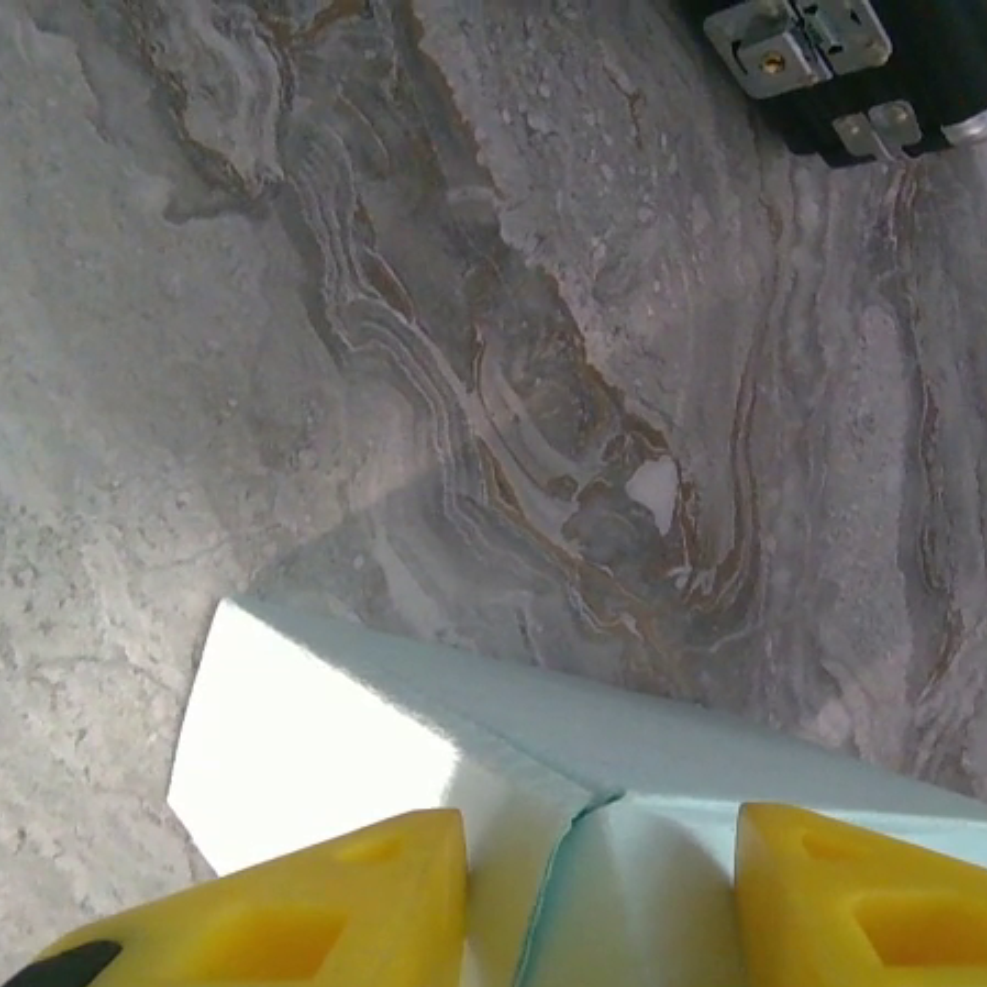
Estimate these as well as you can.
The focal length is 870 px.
The displacement from the fingertips to the black case at (x=862, y=82) in the end-effector frame is 2.6 inches to the right, 3.2 inches up and 6.6 inches forward.
